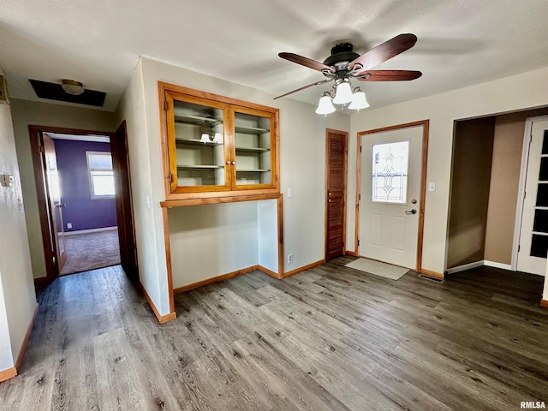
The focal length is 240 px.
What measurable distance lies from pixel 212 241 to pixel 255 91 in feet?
6.58

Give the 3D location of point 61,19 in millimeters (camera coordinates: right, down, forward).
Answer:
(-1397, -1223, 1575)

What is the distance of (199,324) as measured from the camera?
2.34m

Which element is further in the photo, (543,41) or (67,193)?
(67,193)

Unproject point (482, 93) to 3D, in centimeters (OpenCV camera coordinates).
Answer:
(241, -129, 278)

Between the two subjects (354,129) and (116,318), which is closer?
(116,318)

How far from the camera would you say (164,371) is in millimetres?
1777

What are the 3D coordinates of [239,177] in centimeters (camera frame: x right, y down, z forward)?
(-41, -33, 286)

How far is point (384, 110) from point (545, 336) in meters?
3.12

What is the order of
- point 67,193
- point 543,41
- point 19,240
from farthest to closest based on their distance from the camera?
point 67,193, point 19,240, point 543,41

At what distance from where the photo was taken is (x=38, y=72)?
2312 mm

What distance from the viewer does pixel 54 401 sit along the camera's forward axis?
1.54 metres

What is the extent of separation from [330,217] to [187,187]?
2402 mm

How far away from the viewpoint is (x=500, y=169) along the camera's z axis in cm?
357

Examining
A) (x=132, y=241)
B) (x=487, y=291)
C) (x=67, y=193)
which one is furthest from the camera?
(x=67, y=193)

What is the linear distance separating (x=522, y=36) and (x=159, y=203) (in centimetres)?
327

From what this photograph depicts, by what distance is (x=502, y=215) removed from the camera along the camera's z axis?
3.61m

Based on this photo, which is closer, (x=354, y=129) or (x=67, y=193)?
(x=354, y=129)

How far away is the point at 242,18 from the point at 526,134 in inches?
158

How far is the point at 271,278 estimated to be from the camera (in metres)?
3.38

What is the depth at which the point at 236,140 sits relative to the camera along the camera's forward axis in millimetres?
2902

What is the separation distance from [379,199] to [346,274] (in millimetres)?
1338

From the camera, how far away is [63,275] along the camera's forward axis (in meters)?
3.62
